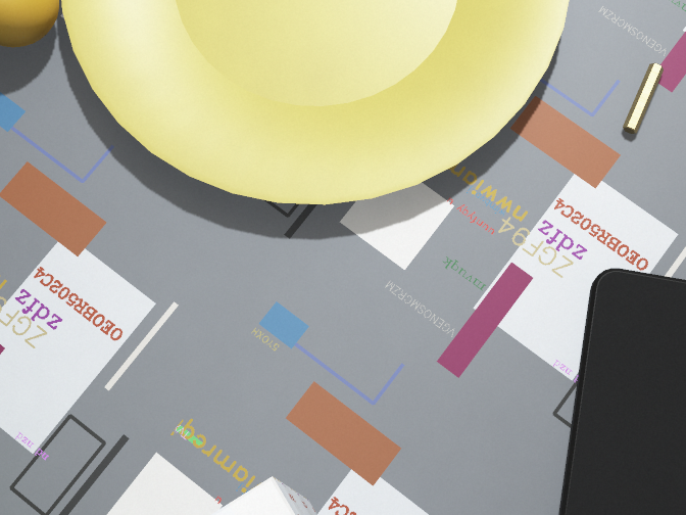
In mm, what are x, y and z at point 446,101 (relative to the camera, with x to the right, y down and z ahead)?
(44, -67, 504)

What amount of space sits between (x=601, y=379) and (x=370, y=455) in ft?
0.326

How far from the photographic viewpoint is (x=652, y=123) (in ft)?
1.675

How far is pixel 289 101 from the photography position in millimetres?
513

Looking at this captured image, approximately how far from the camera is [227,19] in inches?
20.60

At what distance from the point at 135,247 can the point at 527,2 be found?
200 mm

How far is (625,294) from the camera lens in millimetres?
484

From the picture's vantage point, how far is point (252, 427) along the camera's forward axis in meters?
0.484

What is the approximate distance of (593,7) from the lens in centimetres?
52.4

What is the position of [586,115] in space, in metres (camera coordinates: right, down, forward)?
(0.107, -0.062, 0.512)

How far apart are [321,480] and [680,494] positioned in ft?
0.472

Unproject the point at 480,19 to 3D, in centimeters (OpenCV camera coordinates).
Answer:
(6.0, -10.4, 51.5)

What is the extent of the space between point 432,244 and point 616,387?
0.317ft

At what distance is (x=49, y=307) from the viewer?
19.63 inches

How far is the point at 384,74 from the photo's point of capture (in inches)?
20.28

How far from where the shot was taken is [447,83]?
50.7cm

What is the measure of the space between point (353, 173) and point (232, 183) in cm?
5.1

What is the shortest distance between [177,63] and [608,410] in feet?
0.772
